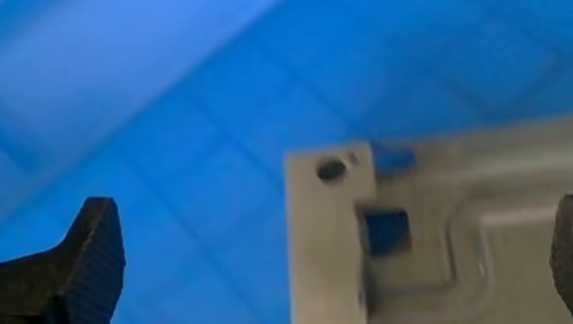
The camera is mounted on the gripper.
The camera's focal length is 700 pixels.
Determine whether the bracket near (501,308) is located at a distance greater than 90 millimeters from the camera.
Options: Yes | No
Yes
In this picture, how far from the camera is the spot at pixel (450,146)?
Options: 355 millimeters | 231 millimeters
231 millimeters
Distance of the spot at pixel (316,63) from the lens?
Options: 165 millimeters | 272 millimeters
272 millimeters
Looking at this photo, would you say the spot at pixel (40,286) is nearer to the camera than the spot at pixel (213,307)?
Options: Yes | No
Yes
